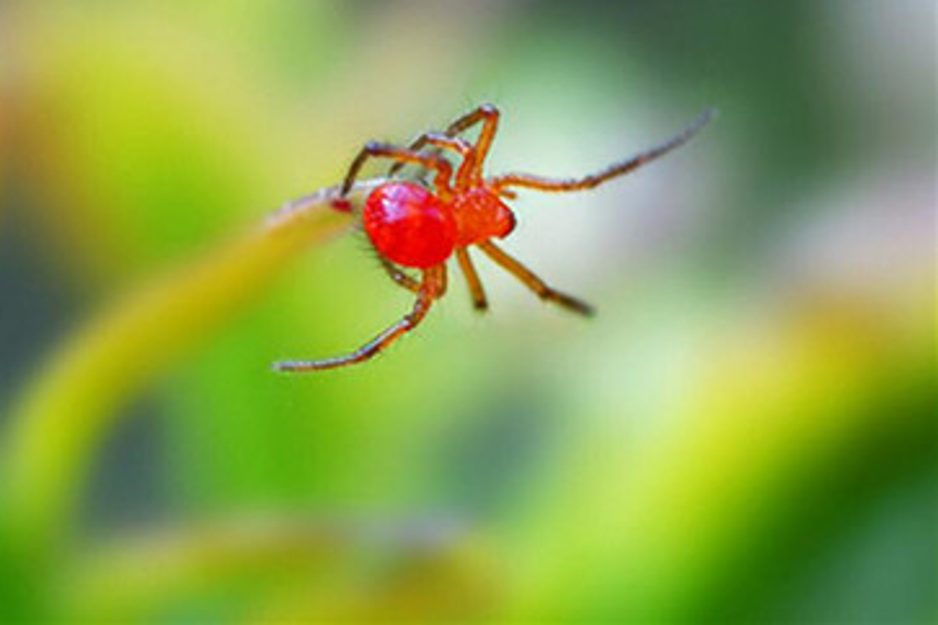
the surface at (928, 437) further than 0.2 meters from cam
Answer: no
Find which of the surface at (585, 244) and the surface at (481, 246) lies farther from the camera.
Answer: the surface at (585, 244)
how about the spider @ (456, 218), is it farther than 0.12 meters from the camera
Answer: no
